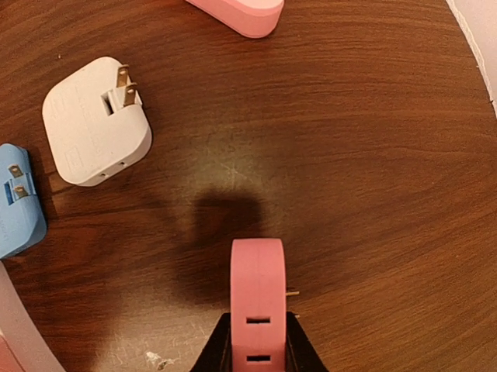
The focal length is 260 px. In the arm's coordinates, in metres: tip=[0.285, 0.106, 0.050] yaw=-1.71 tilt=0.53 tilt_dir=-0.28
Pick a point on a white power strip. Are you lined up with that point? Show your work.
White power strip: pixel (99, 132)
Where the gripper would land: (256, 325)
Gap right in the picture: about -0.078 m
Gap up in the picture: about 0.085 m
Picture right, in the arm's axes = (cos(yaw), sin(yaw)) = (cos(-1.71), sin(-1.71)) = (-0.139, -0.990)
Picture up, in the arm's axes = (-sin(yaw), cos(yaw)) = (0.990, -0.139)
Move = gap right * picture right + gap up * picture up = -0.078 * (-0.139, -0.990) + 0.085 * (0.990, -0.139) = (0.095, 0.065) m
Target = tip + move = (0.285, 0.106) + (0.095, 0.065) = (0.380, 0.171) m
Distance to move = sqrt(0.095^2 + 0.065^2) = 0.115 m
Lined up (within 0.02 m)? 0.115 >= 0.02, so no
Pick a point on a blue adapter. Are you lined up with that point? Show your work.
Blue adapter: pixel (23, 224)
Where the gripper would land: (256, 325)
Gap right in the picture: about -0.130 m
Gap up in the picture: about 0.035 m
Picture right, in the arm's axes = (cos(yaw), sin(yaw)) = (cos(-1.71), sin(-1.71)) = (-0.139, -0.990)
Picture up, in the arm's axes = (-sin(yaw), cos(yaw)) = (0.990, -0.139)
Move = gap right * picture right + gap up * picture up = -0.130 * (-0.139, -0.990) + 0.035 * (0.990, -0.139) = (0.053, 0.124) m
Target = tip + move = (0.285, 0.106) + (0.053, 0.124) = (0.338, 0.230) m
Distance to move = sqrt(0.053^2 + 0.124^2) = 0.135 m
Lined up (within 0.02 m)? 0.135 >= 0.02, so no
